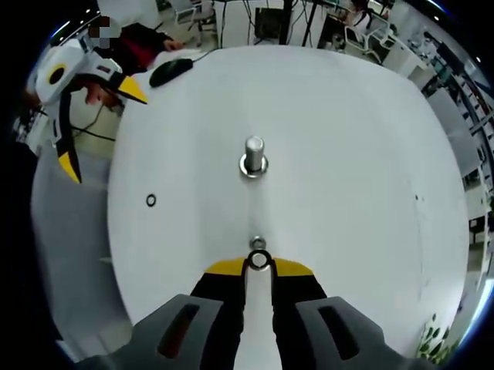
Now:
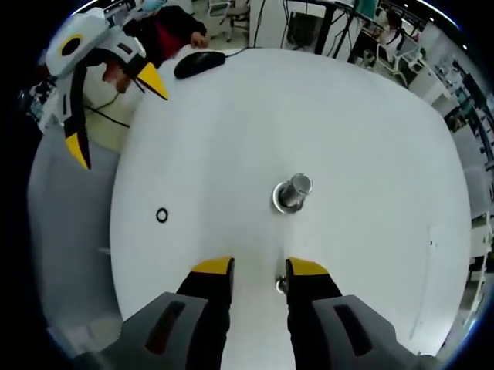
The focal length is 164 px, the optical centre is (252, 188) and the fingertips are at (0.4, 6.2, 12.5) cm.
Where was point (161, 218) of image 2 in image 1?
[151, 202]
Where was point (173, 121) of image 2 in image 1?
[153, 121]
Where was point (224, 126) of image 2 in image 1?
[196, 118]
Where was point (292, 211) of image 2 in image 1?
[259, 175]
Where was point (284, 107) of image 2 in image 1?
[248, 94]
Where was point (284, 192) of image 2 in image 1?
[247, 158]
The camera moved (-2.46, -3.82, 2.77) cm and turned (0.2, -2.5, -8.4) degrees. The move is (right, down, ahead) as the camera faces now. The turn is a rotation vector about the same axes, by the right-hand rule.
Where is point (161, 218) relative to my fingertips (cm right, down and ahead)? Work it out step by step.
Match in image 1: (151, 202)
Lens distortion: too large to triangulate
Depth ≈ 18.4 cm
Right of the camera ≈ -11.6 cm
Down from the camera ≈ 3.8 cm
From the fingertips = (right, down, depth) - fingertips = (-11.6, 3.8, 18.4) - (0.4, 6.2, 12.5) = (-12.0, -2.4, 5.9) cm
Would closing now pinch that exact spot? no
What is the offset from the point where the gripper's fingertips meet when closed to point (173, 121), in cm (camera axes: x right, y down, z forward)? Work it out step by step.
Match in image 1: (153, 121)
Lens distortion: too large to triangulate
Depth ≈ 22.5 cm
Right of the camera ≈ -12.7 cm
Down from the camera ≈ -10.8 cm
From the fingertips = (right, down, depth) - fingertips = (-12.7, -10.8, 22.5) - (0.4, 6.2, 12.5) = (-13.1, -17.0, 10.0) cm
Would closing now pinch that exact spot? no
